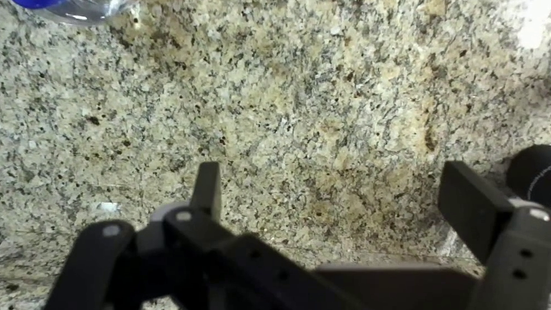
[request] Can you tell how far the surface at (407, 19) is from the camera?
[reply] Seen from the camera, the surface at (407, 19) lies at a depth of 41.3 centimeters.
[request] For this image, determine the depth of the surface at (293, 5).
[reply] From the look of it, the surface at (293, 5) is 39.7 centimeters from the camera.
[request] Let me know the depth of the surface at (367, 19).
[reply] The distance from the camera to the surface at (367, 19) comes out to 41.0 centimeters.
